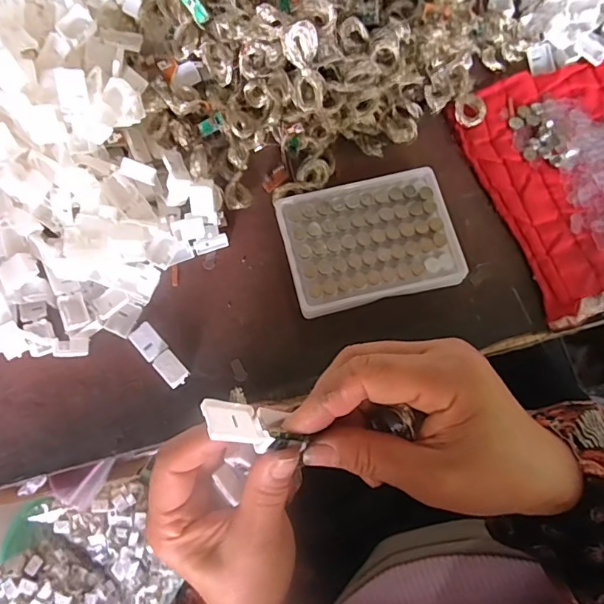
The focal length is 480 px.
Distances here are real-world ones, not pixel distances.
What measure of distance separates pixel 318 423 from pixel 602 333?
0.875m

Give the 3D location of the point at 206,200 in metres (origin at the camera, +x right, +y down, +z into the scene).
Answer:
(-0.074, -0.077, 0.361)

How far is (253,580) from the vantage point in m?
0.244

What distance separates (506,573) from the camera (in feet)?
1.177

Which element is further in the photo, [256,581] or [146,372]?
[146,372]

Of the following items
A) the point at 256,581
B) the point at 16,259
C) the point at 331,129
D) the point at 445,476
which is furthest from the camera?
the point at 331,129

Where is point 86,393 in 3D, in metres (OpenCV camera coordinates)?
(-0.167, 0.071, 0.357)

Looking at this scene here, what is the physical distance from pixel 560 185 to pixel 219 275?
29.3 cm

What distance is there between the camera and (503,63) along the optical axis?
1.471ft

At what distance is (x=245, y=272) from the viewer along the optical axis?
0.392m

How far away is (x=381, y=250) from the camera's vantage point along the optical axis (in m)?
0.382

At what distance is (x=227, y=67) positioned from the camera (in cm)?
35.4

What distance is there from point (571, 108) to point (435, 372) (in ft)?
1.136

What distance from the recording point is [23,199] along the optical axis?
13.00 inches

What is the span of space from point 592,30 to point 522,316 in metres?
0.274

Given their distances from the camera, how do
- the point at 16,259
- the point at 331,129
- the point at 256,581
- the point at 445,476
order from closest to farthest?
the point at 445,476
the point at 256,581
the point at 16,259
the point at 331,129

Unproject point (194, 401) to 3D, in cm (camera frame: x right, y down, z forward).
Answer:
(-8.4, 7.7, 36.4)

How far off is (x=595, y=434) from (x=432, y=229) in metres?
0.185

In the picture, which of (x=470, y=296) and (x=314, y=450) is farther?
(x=470, y=296)

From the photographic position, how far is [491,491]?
216 millimetres

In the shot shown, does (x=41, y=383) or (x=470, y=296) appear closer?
(x=41, y=383)

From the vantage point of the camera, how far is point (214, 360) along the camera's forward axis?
1.221 feet

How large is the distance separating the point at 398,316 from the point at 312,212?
0.109 meters
